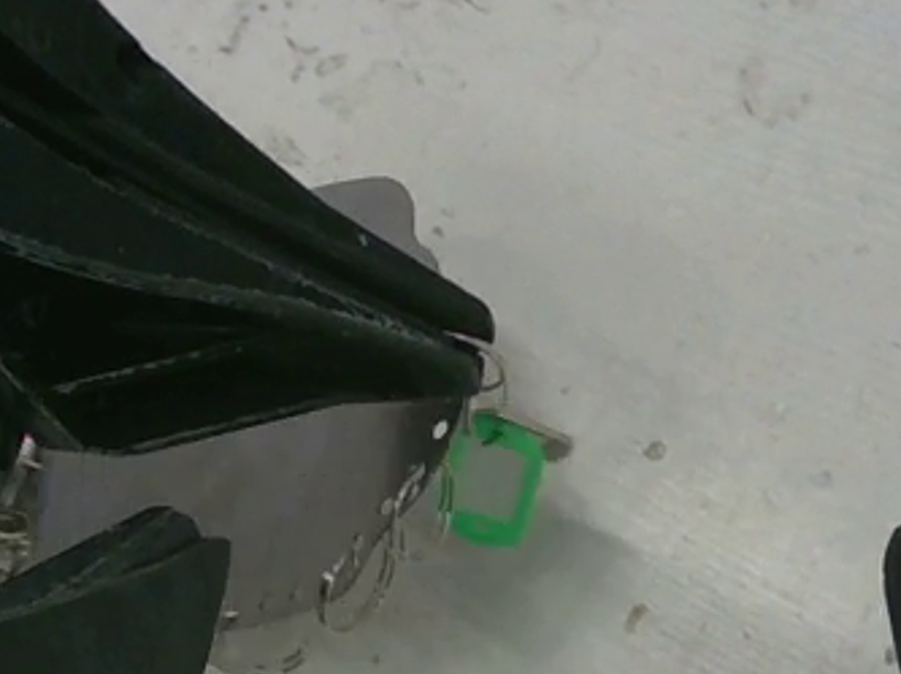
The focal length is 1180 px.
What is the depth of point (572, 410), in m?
0.315
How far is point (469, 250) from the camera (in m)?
0.340
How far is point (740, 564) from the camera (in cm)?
29.1
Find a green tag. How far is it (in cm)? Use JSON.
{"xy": [496, 531], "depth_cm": 28.1}
